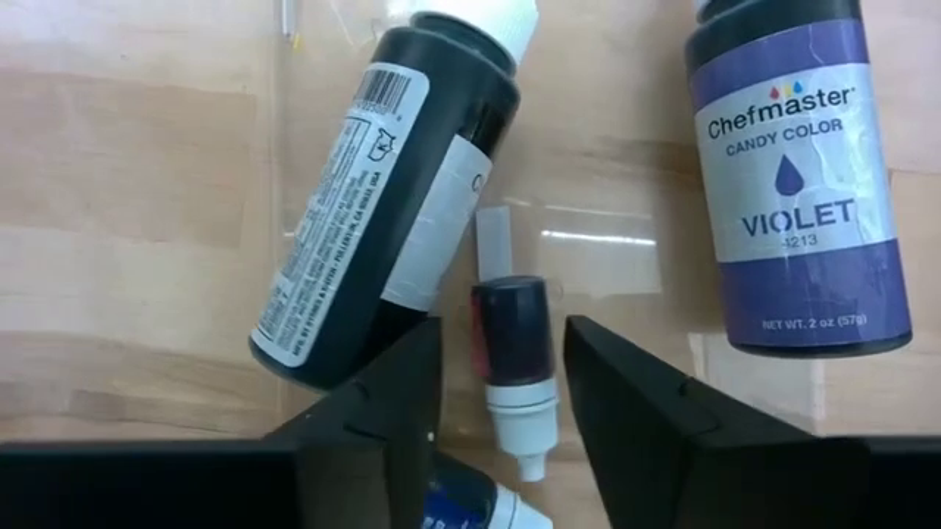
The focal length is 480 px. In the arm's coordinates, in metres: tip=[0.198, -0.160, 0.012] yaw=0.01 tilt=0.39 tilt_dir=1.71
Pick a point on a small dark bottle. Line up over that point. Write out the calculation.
Small dark bottle: at (512, 353)
Where the gripper would land: (513, 343)
Offset right in the image ~ -0.001 m
Offset up in the image ~ -0.002 m
Image right, in the arm's axes = (cos(yaw), sin(yaw)) = (cos(0.01), sin(0.01)) = (1.000, 0.010)
Image up, in the arm's axes = (-sin(yaw), cos(yaw)) = (-0.010, 1.000)
Move = offset right * image right + offset up * image up = -0.001 * (1.000, 0.010) + (-0.002) * (-0.010, 1.000) = (-0.001, -0.002) m
New position = tip + move = (0.198, -0.160) + (-0.001, -0.002) = (0.197, -0.162) m
Length of the move = sqrt((-0.001)**2 + (-0.002)**2) = 0.002 m
Lined up before the move (within 0.02 m)? 0.002 < 0.02, so yes
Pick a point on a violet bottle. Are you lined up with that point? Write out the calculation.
Violet bottle: at (802, 175)
Where the gripper would land: (513, 343)
Offset right in the image ~ 0.059 m
Offset up in the image ~ 0.036 m
Image right, in the arm's axes = (cos(yaw), sin(yaw)) = (cos(0.01), sin(0.01)) = (1.000, 0.010)
Image up, in the arm's axes = (-sin(yaw), cos(yaw)) = (-0.010, 1.000)
Move = offset right * image right + offset up * image up = 0.059 * (1.000, 0.010) + 0.036 * (-0.010, 1.000) = (0.059, 0.037) m
New position = tip + move = (0.198, -0.160) + (0.059, 0.037) = (0.257, -0.123) m
Length of the move = sqrt(0.059**2 + 0.037**2) = 0.070 m
Lined up (within 0.02 m)? 0.070 >= 0.02, so no
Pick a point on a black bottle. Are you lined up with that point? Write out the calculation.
Black bottle: at (391, 206)
Where the gripper would land: (513, 343)
Offset right in the image ~ -0.025 m
Offset up in the image ~ 0.028 m
Image right, in the arm's axes = (cos(yaw), sin(yaw)) = (cos(0.01), sin(0.01)) = (1.000, 0.010)
Image up, in the arm's axes = (-sin(yaw), cos(yaw)) = (-0.010, 1.000)
Move = offset right * image right + offset up * image up = -0.025 * (1.000, 0.010) + 0.028 * (-0.010, 1.000) = (-0.025, 0.028) m
New position = tip + move = (0.198, -0.160) + (-0.025, 0.028) = (0.173, -0.132) m
Length of the move = sqrt((-0.025)**2 + 0.028**2) = 0.038 m
Lined up (within 0.02 m)? 0.038 >= 0.02, so no
